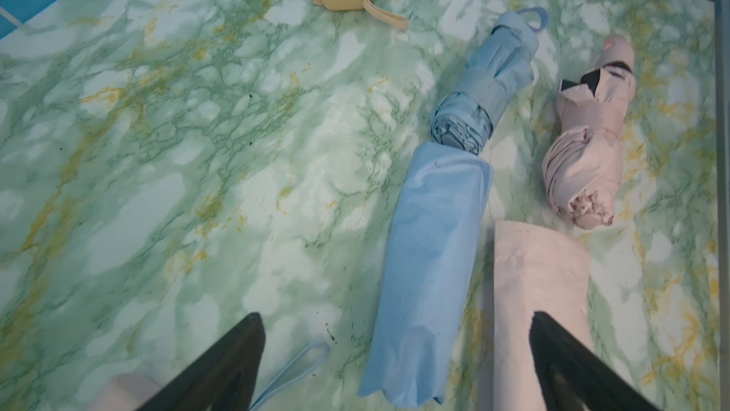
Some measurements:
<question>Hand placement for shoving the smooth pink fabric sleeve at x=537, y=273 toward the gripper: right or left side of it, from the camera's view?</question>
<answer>Right</answer>
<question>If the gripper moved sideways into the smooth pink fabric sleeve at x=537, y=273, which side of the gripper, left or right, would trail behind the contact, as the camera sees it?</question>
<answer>Left</answer>
